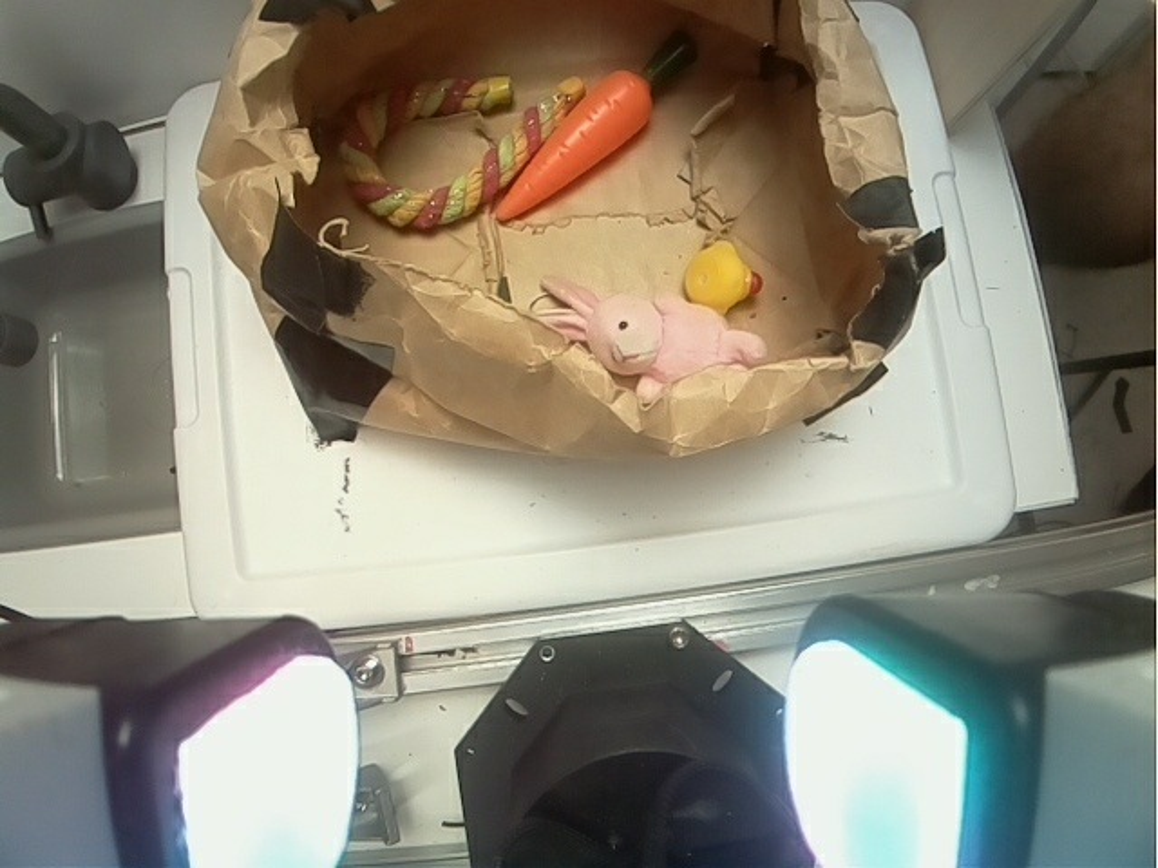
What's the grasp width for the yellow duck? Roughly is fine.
Around 3 centimetres
